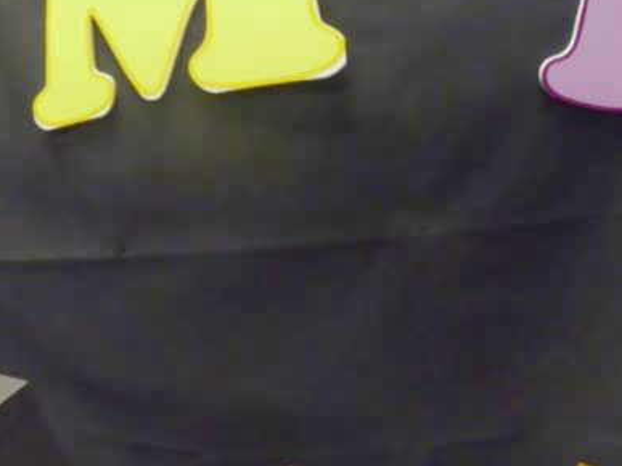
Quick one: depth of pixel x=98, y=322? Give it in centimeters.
64.8 centimeters

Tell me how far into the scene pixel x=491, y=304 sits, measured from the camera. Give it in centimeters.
53.2 centimeters

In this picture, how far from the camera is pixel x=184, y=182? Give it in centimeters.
54.0 centimeters

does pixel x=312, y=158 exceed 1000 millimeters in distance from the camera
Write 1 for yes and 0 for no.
0

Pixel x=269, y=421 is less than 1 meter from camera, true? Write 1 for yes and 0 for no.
1

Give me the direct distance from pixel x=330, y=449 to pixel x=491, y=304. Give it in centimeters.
33.1 centimeters

